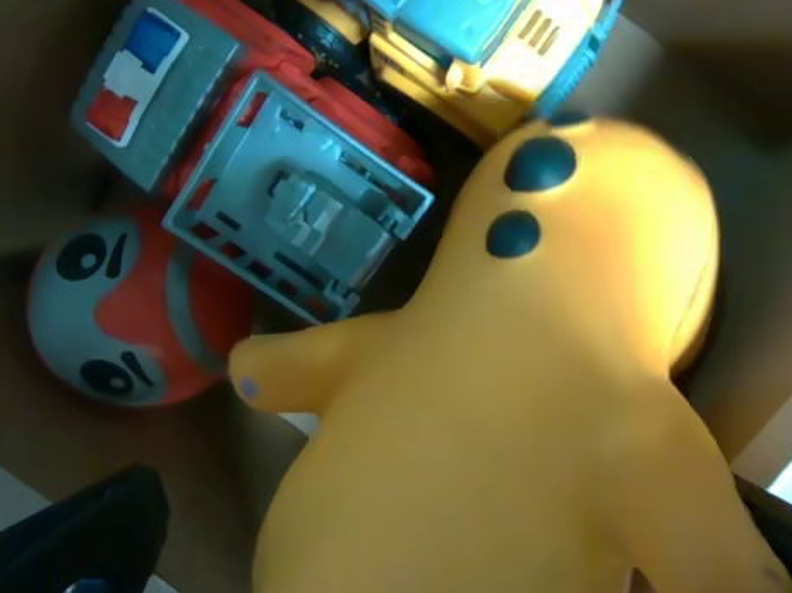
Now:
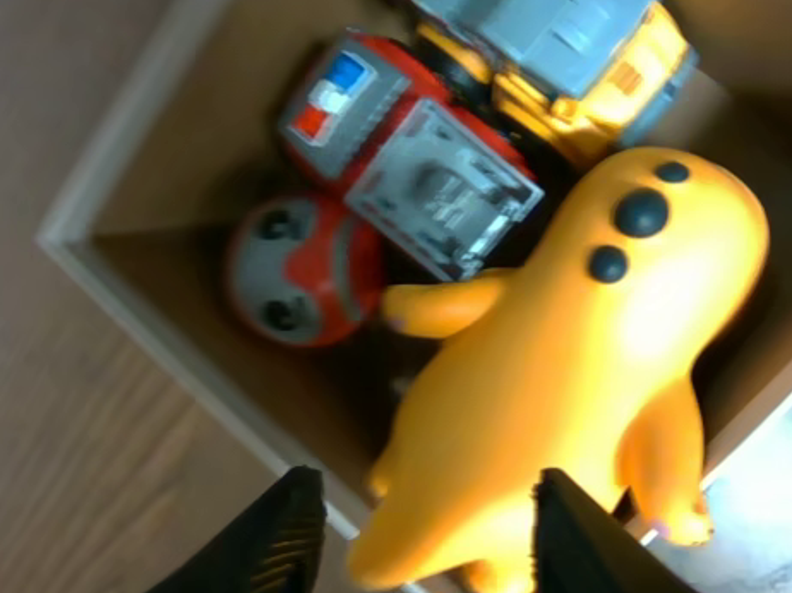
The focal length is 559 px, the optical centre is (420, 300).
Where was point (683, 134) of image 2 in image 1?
[611, 100]
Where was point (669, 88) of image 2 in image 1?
[592, 42]
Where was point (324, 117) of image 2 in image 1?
[129, 105]
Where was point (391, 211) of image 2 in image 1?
[236, 233]
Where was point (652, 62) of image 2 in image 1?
[570, 8]
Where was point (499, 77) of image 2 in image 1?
[375, 37]
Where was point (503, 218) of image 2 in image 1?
[383, 236]
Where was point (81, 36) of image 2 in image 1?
out of view
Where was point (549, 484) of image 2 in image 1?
on the gripper
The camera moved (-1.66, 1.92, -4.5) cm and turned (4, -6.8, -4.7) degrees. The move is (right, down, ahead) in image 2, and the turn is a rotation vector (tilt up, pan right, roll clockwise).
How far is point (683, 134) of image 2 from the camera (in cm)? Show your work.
In image 1: (611, 100)
Lens distortion: small
With the camera's turn undone = (611, 100) rotated by (-4, 6.8, 4.7) degrees = (698, 153)
Disparity in y = 153 - 134 = 19 px
Pixels from centre = 153 - 300 = -147 px
Depth = (focal length * move down - pixels from centre * move ahead) / disparity = (559 * 1.92 - (-147) * (-4.5)) / 19 = (1073.28 - 661.5) / 19 = 411.78 / 19 = 21.7 cm
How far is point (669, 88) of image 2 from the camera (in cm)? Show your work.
In image 1: (592, 42)
Lens distortion: small
With the camera's turn undone = (592, 42) rotated by (-4, 6.8, 4.7) degrees = (681, 95)
Disparity in x = 681 - 669 = 12 px
Pixels from centre = 681 - 420 = 261 px
Depth = (focal length * move right - pixels from centre * move ahead) / disparity = (559 * (-1.66) - 261 * (-4.5)) / 12 = (-927.94 - (-1174.5)) / 12 = 246.56 / 12 = 20.5 cm
